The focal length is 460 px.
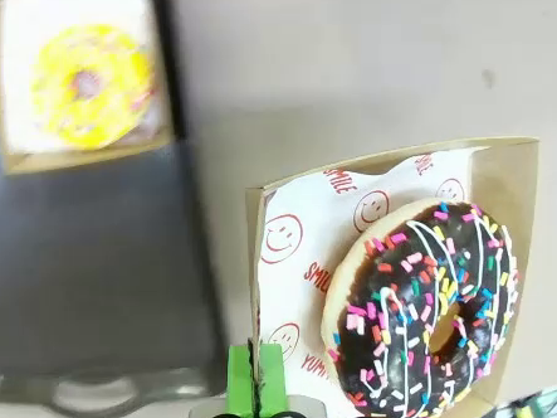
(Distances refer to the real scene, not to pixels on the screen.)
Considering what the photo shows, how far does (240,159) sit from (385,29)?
0.515 feet

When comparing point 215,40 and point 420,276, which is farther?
point 215,40

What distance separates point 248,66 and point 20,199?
8.62 inches

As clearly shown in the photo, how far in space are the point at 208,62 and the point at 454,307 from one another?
0.26 m

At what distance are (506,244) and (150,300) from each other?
0.30 m

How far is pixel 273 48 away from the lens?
1.107 ft

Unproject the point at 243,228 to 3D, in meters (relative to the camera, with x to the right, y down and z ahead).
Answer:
(-0.029, 0.016, 0.370)

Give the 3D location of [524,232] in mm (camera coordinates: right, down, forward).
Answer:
(107, 9, 177)

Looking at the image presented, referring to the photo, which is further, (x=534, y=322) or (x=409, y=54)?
(x=534, y=322)

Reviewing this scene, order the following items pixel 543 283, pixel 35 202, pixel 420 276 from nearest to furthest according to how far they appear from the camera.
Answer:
pixel 420 276, pixel 35 202, pixel 543 283

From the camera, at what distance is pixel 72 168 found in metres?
0.34

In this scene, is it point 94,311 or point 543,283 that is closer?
point 94,311

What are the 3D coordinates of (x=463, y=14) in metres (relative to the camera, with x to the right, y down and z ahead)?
(0.157, -0.166, 0.341)

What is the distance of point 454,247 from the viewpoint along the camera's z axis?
0.508 feet

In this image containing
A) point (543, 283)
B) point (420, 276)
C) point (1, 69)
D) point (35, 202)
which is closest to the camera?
point (420, 276)

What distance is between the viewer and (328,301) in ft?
0.51

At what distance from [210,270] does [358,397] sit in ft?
0.80

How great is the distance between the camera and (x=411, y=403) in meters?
0.15

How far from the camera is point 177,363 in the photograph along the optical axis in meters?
0.39

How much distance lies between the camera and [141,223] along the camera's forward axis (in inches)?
14.10

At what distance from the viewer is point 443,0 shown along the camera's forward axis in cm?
33.8

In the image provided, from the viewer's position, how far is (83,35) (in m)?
0.28

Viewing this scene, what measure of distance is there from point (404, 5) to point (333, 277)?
27.5cm
